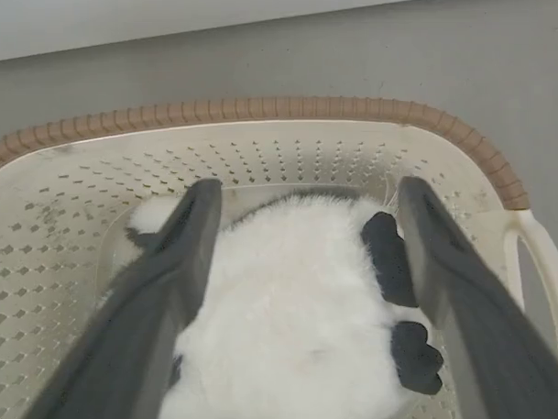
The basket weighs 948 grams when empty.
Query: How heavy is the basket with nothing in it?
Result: The empty basket weighs 948 grams.
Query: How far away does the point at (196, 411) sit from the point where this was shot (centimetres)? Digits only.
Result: 26.5
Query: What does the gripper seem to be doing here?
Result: Picking up or placing a fluffy item
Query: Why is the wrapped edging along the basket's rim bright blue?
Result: It isn't blue; it's brown
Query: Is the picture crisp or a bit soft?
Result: A bit soft and blurry
